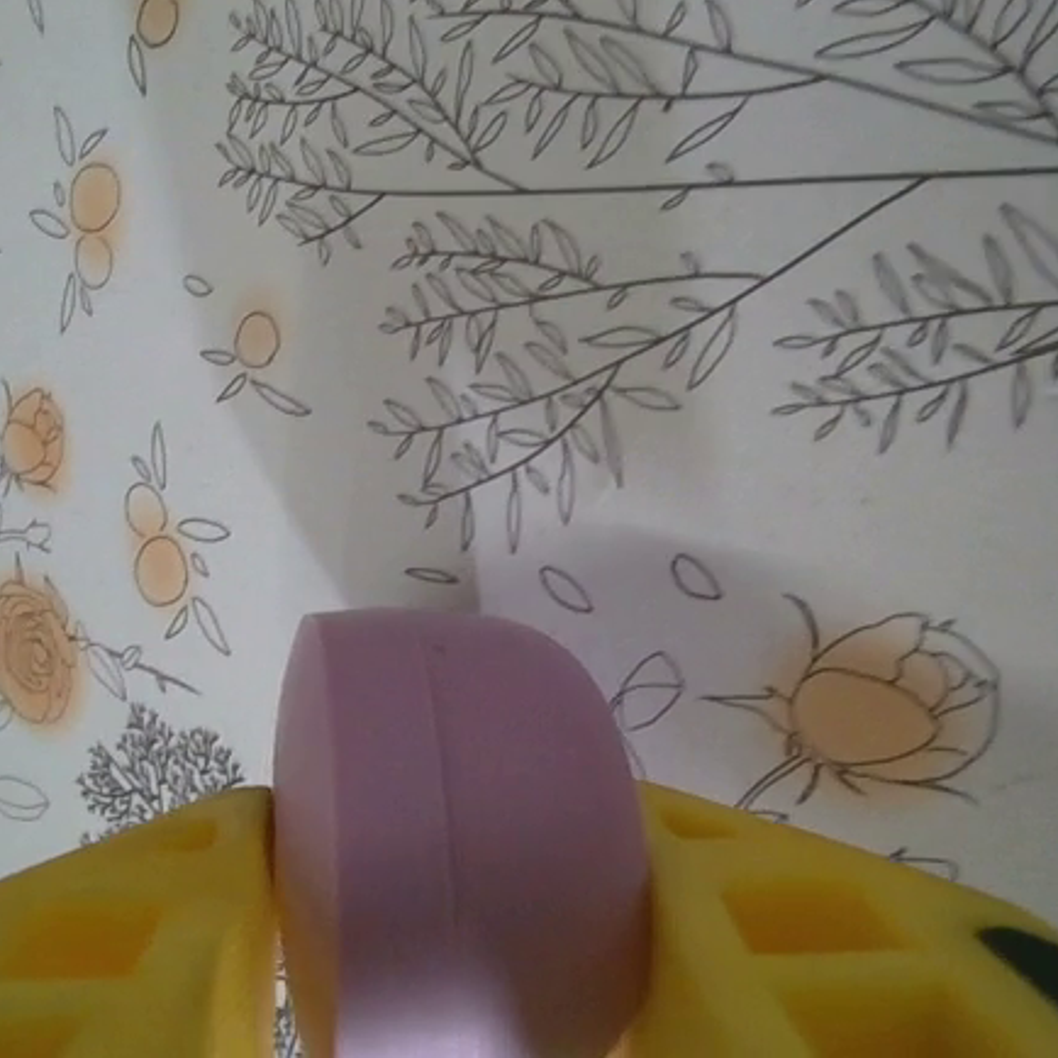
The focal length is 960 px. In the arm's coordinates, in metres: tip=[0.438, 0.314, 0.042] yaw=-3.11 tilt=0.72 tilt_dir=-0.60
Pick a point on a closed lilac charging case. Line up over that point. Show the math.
Closed lilac charging case: at (459, 815)
Spot straight below the gripper: (440, 834)
Error right in the image ≈ 0.012 m
Error up in the image ≈ 0.009 m
Image right, in the arm's axes = (cos(yaw), sin(yaw)) = (cos(-3.11), sin(-3.11)) = (-1.000, -0.032)
Image up, in the arm's axes = (-sin(yaw), cos(yaw)) = (0.032, -1.000)
Move = error right * image right + error up * image up = 0.012 * (-1.000, -0.032) + 0.009 * (0.032, -1.000) = (-0.012, -0.009) m
New position = tip + move = (0.438, 0.314) + (-0.012, -0.009) = (0.426, 0.305) m
Length of the move = sqrt((-0.012)^2 + (-0.009)^2) = 0.015 m
Lined up already (within 0.02 m)? 0.015 < 0.02, so yes
